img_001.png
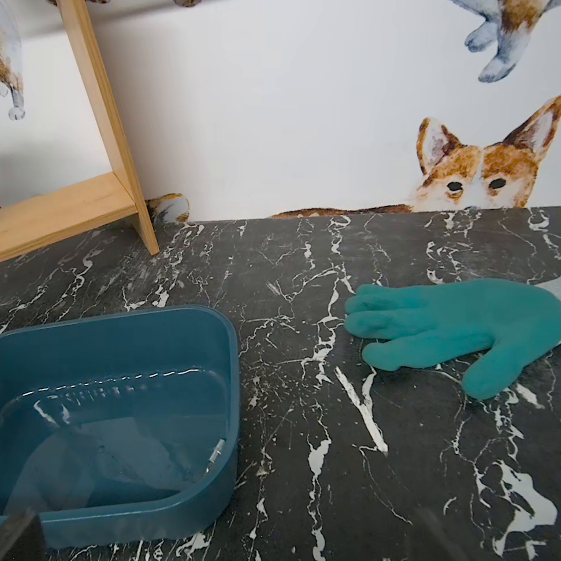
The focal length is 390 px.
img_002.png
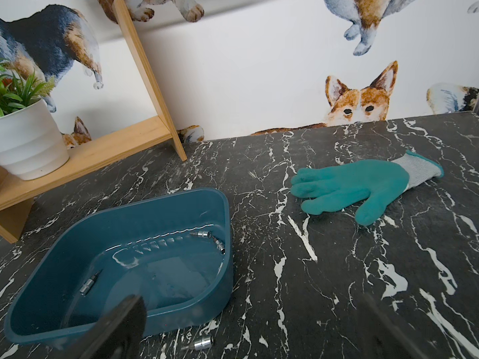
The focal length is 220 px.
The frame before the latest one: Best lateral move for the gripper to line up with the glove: right.
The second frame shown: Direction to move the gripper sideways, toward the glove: right.
